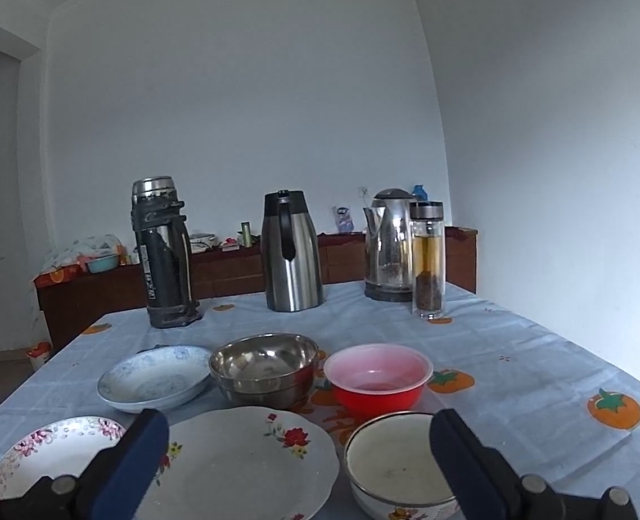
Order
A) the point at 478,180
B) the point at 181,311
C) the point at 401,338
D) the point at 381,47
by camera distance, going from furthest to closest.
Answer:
the point at 381,47, the point at 478,180, the point at 181,311, the point at 401,338

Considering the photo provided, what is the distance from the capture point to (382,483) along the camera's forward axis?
0.763 feet

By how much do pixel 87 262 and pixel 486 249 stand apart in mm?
3110

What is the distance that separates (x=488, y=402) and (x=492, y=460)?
31.6cm

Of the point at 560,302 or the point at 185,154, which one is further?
the point at 185,154

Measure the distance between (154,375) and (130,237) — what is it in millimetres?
2595

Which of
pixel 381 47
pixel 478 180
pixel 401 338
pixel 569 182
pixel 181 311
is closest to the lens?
pixel 401 338

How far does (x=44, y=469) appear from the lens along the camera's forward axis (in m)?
0.226

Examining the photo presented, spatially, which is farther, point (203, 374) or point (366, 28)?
point (366, 28)

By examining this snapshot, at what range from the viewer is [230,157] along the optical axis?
2.646 m

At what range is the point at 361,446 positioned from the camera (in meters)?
0.239

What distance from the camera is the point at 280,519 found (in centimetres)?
18.9

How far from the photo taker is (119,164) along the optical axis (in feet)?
8.278

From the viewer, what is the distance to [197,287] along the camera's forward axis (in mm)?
2352

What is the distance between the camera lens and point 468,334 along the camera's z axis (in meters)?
0.528

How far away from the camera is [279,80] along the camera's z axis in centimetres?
259.9

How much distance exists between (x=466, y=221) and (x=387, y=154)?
0.851 meters

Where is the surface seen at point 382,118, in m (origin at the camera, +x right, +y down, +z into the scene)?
(0.534, -1.219, 2.748)

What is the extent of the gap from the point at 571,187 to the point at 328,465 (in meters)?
1.925

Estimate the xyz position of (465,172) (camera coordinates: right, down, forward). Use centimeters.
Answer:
(117.2, -73.7, 255.8)

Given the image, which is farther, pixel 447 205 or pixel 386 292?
pixel 447 205

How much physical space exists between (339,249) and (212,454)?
2.205 metres

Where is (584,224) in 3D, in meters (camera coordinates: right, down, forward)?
(1.378, -0.253, 1.408)
